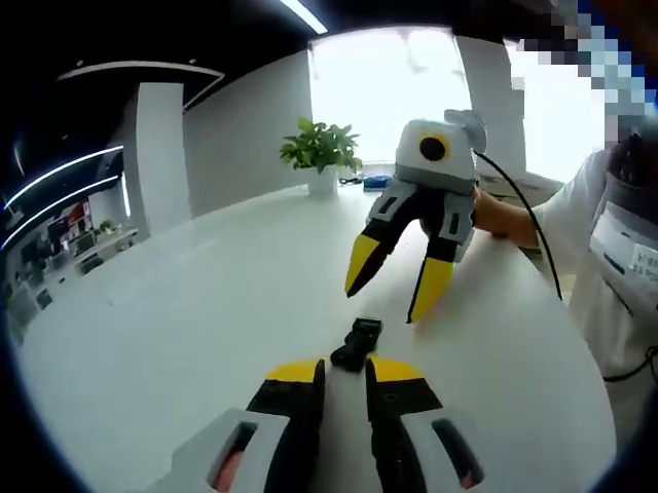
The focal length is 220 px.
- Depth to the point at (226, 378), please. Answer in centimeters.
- The camera sees the point at (226, 378) at a depth of 12.2 centimetres.
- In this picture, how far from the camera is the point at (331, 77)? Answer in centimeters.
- Along the camera's viewing axis, the point at (331, 77) is 190.6 centimetres out.
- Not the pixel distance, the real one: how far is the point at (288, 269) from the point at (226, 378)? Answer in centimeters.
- In the real scene, the point at (288, 269) and the point at (226, 378) are separated by 16.9 centimetres, point to point.
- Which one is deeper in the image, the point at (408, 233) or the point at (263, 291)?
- Of the point at (263, 291) and the point at (408, 233), the more distant from the viewpoint is the point at (408, 233).
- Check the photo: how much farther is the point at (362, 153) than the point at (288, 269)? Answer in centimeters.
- Measured from the camera, the point at (362, 153) sits behind the point at (288, 269) by 197.2 centimetres.
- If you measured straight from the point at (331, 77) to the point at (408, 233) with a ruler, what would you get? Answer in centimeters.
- The direct distance between the point at (331, 77) and the point at (408, 233) works out to 259.8 centimetres.
